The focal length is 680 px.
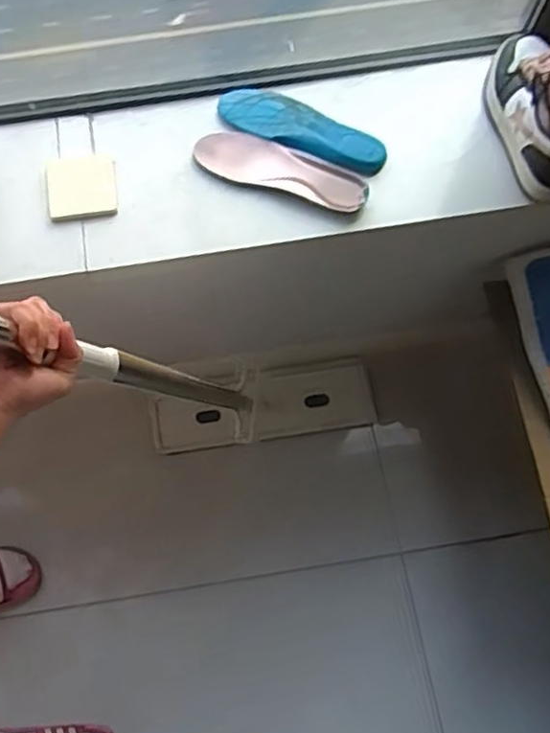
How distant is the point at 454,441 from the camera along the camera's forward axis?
1.306m

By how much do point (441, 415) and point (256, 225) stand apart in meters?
0.608

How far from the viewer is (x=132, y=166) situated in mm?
917

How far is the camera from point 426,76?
997mm

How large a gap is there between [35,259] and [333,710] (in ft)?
3.756

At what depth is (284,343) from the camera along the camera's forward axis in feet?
4.112

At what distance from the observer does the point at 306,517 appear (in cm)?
132.7

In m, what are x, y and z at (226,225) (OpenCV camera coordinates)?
(-0.069, -0.176, 0.889)

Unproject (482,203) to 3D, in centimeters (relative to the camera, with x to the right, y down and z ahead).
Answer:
(26.0, -20.5, 92.9)

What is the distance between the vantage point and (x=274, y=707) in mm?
1469

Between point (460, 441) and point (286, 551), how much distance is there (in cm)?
38.4

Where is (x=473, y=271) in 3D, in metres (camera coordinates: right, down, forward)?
(0.307, -0.144, 1.133)

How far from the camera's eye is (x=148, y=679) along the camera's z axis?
111.6cm

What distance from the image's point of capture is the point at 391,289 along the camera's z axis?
3.808 ft

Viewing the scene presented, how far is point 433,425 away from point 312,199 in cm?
58.8

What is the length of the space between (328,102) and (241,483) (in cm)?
74.8

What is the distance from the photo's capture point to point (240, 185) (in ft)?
2.997
